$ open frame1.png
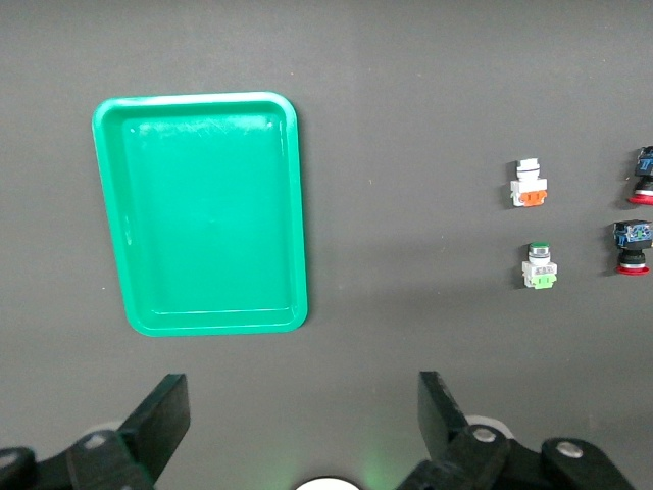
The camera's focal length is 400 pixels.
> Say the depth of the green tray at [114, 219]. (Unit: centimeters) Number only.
53.5
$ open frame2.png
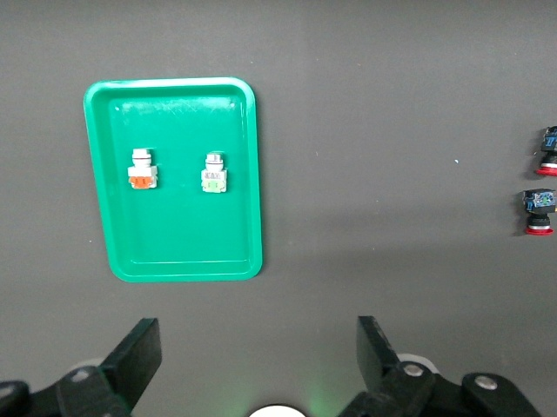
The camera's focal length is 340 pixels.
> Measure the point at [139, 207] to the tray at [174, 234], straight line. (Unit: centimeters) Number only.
7.5
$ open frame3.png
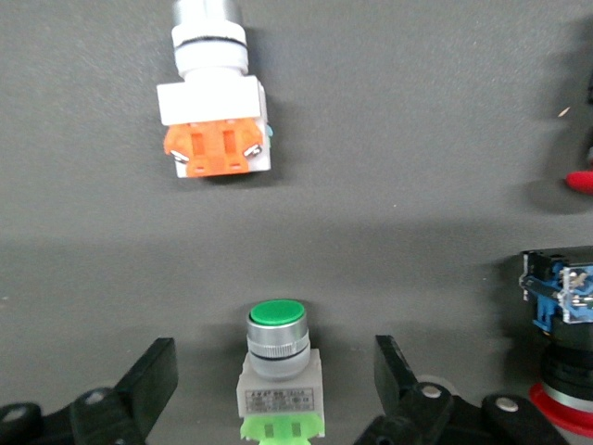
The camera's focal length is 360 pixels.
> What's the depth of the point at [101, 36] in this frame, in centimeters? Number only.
15.2
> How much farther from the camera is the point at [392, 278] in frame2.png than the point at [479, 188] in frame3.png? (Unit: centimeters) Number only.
44.9
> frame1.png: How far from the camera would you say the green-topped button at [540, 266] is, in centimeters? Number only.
56.0
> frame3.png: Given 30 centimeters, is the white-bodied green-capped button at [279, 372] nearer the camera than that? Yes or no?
Yes.
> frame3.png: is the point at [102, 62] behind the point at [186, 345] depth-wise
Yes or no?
No.
